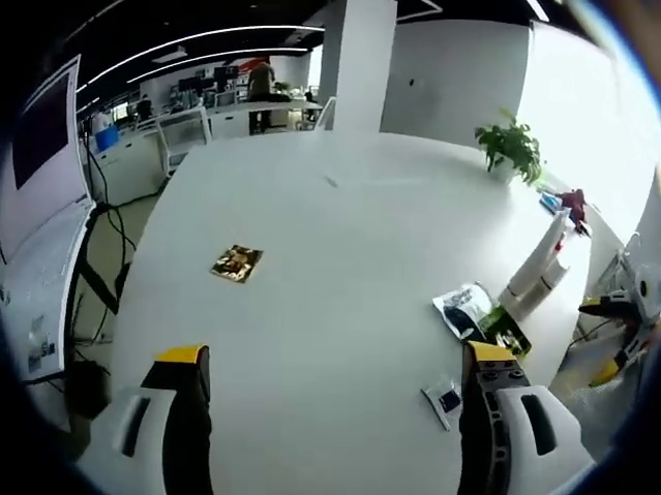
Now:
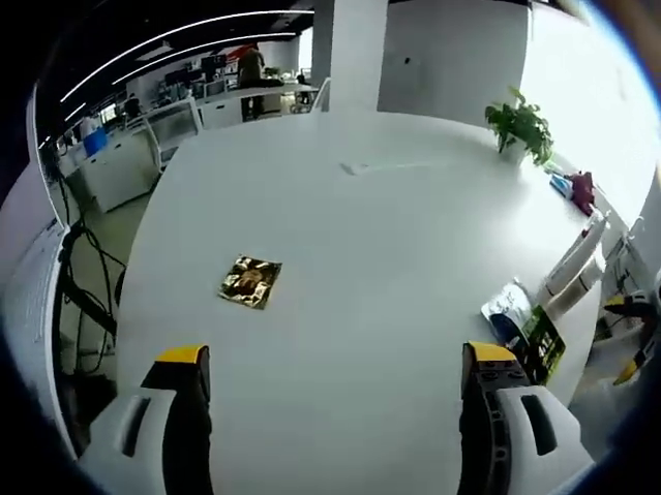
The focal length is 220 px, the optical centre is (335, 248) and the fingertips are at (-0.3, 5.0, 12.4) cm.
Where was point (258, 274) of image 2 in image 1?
[244, 258]
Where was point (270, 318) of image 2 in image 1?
[250, 292]
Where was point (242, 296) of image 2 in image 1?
[229, 273]
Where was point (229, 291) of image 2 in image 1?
[219, 269]
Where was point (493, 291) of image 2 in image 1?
[450, 288]
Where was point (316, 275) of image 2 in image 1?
[291, 262]
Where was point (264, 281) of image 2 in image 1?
[248, 263]
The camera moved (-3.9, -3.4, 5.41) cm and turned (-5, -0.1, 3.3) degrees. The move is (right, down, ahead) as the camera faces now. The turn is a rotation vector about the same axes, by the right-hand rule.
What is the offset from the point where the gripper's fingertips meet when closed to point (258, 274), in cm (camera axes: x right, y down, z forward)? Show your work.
In image 1: (244, 258)
Lens distortion: small
With the camera's turn undone = (244, 258) rotated by (5, 0.1, -3.3) degrees = (245, 244)
Disparity in y = 244 − 274 = -30 px
Pixels from centre = 244 − 248 = -4 px
Depth = (focal length × move down − pixels from centre × move ahead) ÷ disparity = (220 × (-3.4) − (-4) × 5.41) ÷ (-30) = (-748 − (-21.64)) ÷ (-30) = -726.36 ÷ (-30) = 24.2 cm
Right of the camera ≈ -9.0 cm
Down from the camera ≈ 3.1 cm
Offset = (right, down, depth) − fingertips = (-9.0, 3.1, 24.2) − (-0.3, 5.0, 12.4) = (-8.7, -1.9, 11.8) cm
If I closed now, would that point be between the fingertips? no
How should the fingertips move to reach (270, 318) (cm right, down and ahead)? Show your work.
In image 1: (250, 292)
Lens distortion: small
With the camera's turn undone = (250, 292) rotated by (5, 0.1, -3.3) degrees = (254, 277)
Disparity in y = 277 − 318 = -41 px
Pixels from centre = 277 − 248 = 29 px
Depth = (focal length × move down − pixels from centre × move ahead) ÷ disparity = (220 × (-3.4) − 29 × 5.41) ÷ (-41) = (-748 − 156.89) ÷ (-41) = -904.89 ÷ (-41) = 22.1 cm
Right of the camera ≈ -7.0 cm
Down from the camera ≈ 7.6 cm
Offset = (right, down, depth) − fingertips = (-7.0, 7.6, 22.1) − (-0.3, 5.0, 12.4) = (-6.7, 2.6, 9.7) cm
If I closed now, would that point be between the fingertips? no
